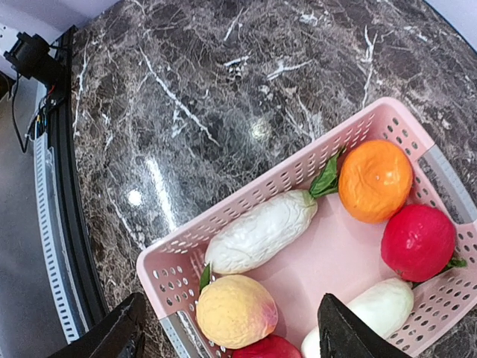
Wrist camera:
Which way do you shift the gripper sideways to narrow the gap between it and the orange ball?
1. right
2. left
Answer: 1. right
To reach the green leaf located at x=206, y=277, which vertical direction in the picture must the orange ball travel?
1. down
2. up
Answer: 1. down
Which direction, right or left, takes the gripper farther from the white radish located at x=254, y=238?
1. right
2. left
Answer: 2. left
